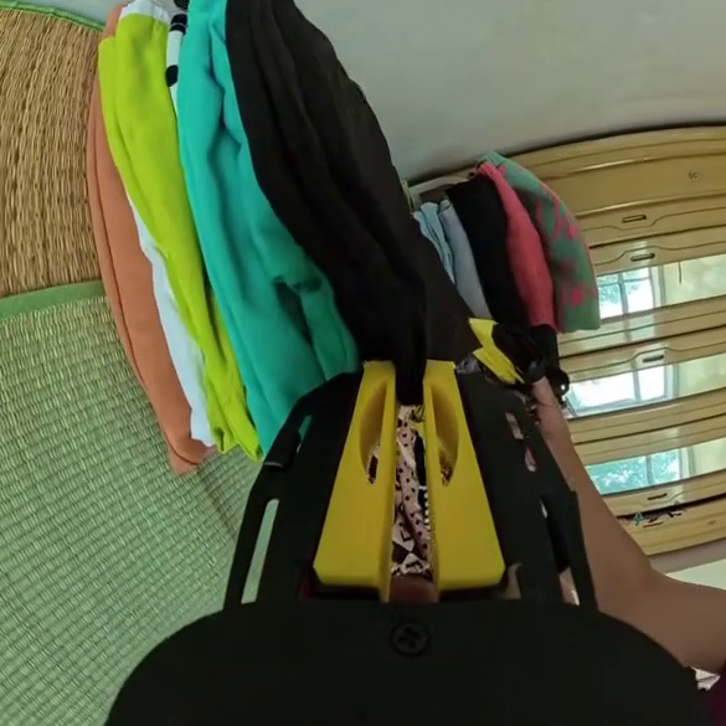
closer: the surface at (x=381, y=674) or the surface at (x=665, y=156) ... the surface at (x=381, y=674)
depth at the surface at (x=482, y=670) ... 1.5 inches
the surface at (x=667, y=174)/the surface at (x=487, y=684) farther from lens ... the surface at (x=667, y=174)
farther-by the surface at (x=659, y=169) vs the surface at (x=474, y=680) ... 35.8 inches
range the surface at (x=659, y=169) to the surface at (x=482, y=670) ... 66.8 inches
